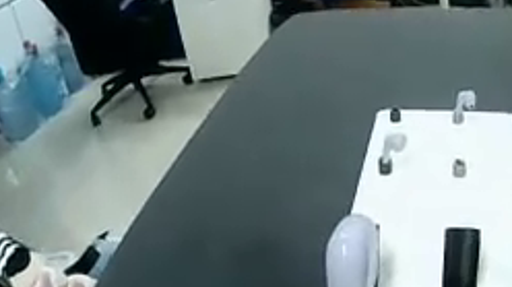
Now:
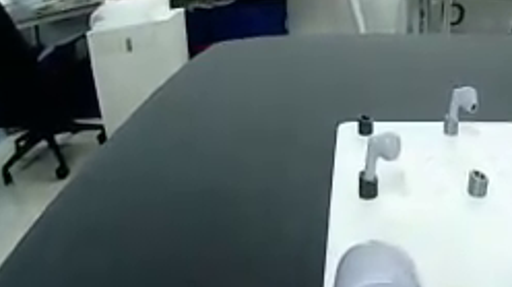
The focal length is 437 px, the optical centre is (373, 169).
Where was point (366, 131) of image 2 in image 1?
[395, 118]
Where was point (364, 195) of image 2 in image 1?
[382, 172]
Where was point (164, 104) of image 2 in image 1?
[249, 84]
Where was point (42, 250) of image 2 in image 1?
[168, 204]
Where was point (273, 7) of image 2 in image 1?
out of view
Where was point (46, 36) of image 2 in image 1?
out of view
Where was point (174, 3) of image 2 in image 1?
out of view
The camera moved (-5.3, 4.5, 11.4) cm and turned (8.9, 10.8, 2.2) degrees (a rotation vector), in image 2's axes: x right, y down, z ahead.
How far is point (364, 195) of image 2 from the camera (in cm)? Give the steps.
In image 1: (382, 172)
Lens distortion: small
Corrected for the turn = (382, 172) rotated by (-8.9, -10.8, -2.2) degrees = (300, 242)
Parallax in x = 300 − 364 = -64 px
Pixels from centre = 300 − 373 = -73 px
Depth = (focal length × move right − pixels from centre × move ahead) / parallax = (437 × (-5.3) − (-73) × 11.4) / (-64) = (-2316.1 − (-832.2)) / (-64) = -1483.9 / (-64) = 23.2 cm
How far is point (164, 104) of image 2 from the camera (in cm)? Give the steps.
In image 1: (249, 84)
Lens distortion: too large to triangulate
Depth by eye ≈ 39.2 cm
